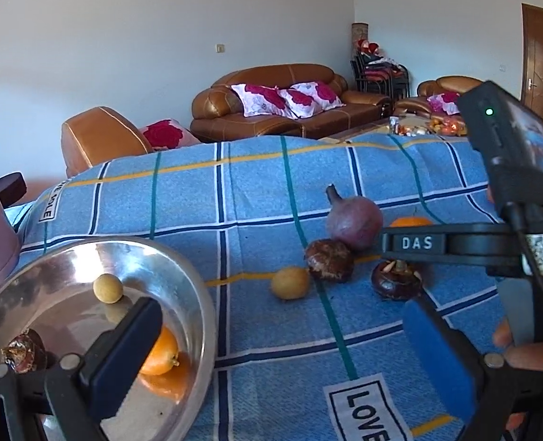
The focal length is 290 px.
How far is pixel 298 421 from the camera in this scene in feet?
0.430

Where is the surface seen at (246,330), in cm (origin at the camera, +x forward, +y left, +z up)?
(19.2, 1.8, -7.7)

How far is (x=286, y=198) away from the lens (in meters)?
0.317

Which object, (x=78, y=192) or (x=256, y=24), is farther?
(x=256, y=24)

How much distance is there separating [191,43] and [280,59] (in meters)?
1.134

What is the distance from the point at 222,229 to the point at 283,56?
3.315 metres

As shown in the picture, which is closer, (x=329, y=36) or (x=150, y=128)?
(x=150, y=128)

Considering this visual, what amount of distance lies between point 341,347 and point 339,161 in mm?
217

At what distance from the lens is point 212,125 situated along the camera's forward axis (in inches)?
90.34

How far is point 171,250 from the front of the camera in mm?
219

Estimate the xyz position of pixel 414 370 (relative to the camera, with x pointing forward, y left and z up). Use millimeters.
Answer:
(148, -89, -95)

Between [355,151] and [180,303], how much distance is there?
0.833 ft

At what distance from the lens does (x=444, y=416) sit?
115 millimetres

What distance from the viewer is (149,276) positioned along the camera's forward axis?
0.225 m

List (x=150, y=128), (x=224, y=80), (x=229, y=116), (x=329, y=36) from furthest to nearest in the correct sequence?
(x=329, y=36) > (x=224, y=80) > (x=229, y=116) > (x=150, y=128)

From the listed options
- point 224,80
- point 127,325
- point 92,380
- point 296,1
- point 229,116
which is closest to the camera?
point 92,380

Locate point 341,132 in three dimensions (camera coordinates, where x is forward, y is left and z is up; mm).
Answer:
(2498, -631, 798)

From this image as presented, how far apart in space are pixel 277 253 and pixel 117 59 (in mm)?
2429

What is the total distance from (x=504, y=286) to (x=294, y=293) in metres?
0.144

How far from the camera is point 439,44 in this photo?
295.2cm

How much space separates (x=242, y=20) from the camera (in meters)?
2.484

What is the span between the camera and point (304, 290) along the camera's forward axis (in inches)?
8.33

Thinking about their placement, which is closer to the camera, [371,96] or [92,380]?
[92,380]
